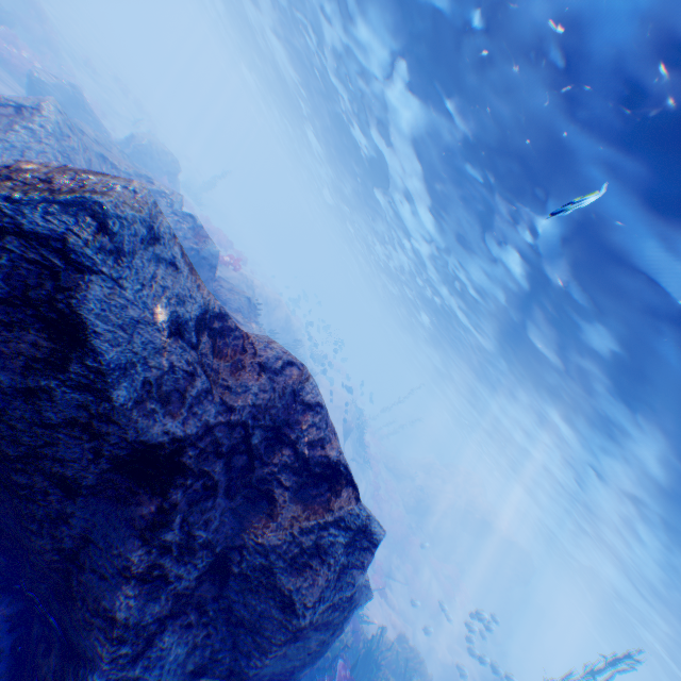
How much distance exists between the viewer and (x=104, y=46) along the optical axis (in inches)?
1502

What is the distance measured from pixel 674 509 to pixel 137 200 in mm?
18076

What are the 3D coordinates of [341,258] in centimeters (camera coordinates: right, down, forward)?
(11, -1771, 7312)

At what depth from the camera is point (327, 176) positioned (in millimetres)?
35000

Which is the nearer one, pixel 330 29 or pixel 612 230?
pixel 612 230

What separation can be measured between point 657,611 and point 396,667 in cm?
1798

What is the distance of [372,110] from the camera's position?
15906mm

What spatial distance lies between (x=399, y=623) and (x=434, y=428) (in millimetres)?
41062

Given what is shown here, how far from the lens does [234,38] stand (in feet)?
125

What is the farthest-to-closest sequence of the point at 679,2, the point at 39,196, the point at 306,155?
1. the point at 306,155
2. the point at 679,2
3. the point at 39,196

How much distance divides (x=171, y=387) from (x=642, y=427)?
14160 millimetres

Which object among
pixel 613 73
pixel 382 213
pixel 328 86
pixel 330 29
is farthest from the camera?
pixel 382 213

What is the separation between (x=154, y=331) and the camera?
292 cm

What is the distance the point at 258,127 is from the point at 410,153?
240 feet

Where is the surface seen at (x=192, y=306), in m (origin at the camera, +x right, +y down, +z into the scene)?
(-1.52, -0.34, 3.50)

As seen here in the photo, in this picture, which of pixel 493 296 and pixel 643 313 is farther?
pixel 493 296

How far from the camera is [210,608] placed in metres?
3.37

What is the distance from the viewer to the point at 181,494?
3.06 meters

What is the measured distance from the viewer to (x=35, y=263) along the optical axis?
2.40 m

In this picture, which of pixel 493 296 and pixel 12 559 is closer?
pixel 12 559

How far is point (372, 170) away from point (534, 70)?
570 inches

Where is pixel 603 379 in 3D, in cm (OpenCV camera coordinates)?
(892, 132, 1153)

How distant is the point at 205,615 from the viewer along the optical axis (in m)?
3.34
